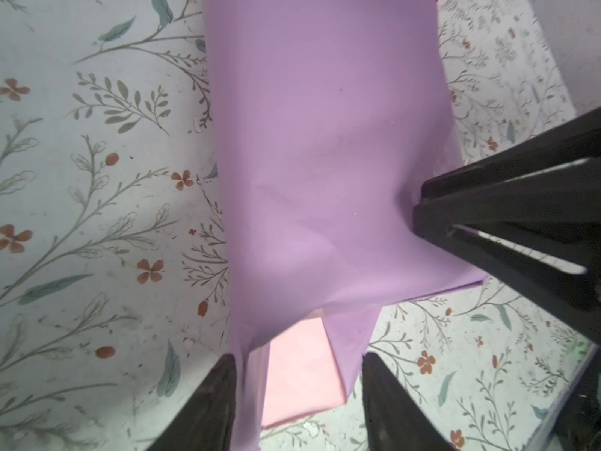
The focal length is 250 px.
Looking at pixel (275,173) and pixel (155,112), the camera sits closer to pixel (275,173).
